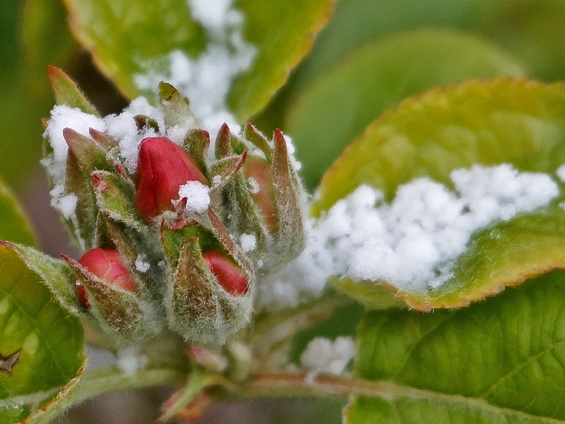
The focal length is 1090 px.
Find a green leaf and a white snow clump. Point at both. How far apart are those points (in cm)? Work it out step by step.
Green leaf: pixel (382, 87), depth ≈ 13.4 cm
White snow clump: pixel (405, 231), depth ≈ 10.5 cm
Offset in the image plane ≈ 1.6 cm
Depth offset = 13.4 − 10.5 = 2.9 cm
Total distance = √(offset in the image plane² + depth offset²) = √(1.6² + 2.9²) = 3.3 cm
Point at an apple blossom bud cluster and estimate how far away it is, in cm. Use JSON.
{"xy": [171, 217], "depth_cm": 8.6}
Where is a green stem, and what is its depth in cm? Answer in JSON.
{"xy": [123, 380], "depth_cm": 10.4}
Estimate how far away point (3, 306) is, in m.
0.097
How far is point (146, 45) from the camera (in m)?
0.119
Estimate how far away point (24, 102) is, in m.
0.164
